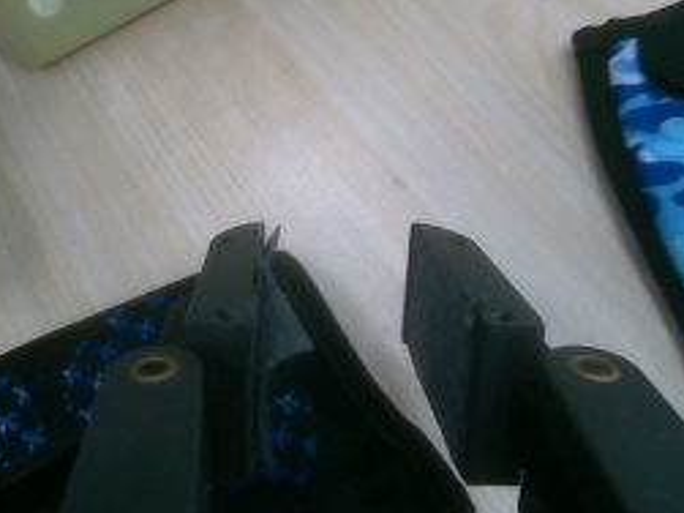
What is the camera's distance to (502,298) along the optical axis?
0.253 feet

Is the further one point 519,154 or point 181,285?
point 519,154

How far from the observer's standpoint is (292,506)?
0.111m

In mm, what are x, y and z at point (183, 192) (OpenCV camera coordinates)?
(-41, -17, 151)

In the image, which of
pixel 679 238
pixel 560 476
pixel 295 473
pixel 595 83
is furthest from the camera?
pixel 595 83

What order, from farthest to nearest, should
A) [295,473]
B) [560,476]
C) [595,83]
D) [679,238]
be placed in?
[595,83] → [679,238] → [295,473] → [560,476]

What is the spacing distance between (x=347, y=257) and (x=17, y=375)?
0.255 feet

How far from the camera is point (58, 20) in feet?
0.505

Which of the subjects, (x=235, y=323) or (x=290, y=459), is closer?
(x=235, y=323)

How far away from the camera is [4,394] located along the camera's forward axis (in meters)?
0.118

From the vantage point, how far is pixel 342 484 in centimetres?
11.2

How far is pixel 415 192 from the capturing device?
0.151 m

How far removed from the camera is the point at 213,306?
72 millimetres

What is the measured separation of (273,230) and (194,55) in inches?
2.44

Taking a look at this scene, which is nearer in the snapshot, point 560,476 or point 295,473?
point 560,476

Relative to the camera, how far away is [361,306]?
14.0 cm

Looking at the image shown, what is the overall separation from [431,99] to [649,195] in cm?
5.7

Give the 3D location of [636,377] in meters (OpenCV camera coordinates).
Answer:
(0.033, 0.013, 0.070)

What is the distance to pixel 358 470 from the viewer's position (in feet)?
0.370

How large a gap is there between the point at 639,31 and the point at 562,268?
65mm

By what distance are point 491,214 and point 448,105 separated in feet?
0.110

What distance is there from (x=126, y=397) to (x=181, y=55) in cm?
13.2

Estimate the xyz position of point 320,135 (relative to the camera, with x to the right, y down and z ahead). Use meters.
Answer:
(-0.006, -0.032, 0.158)
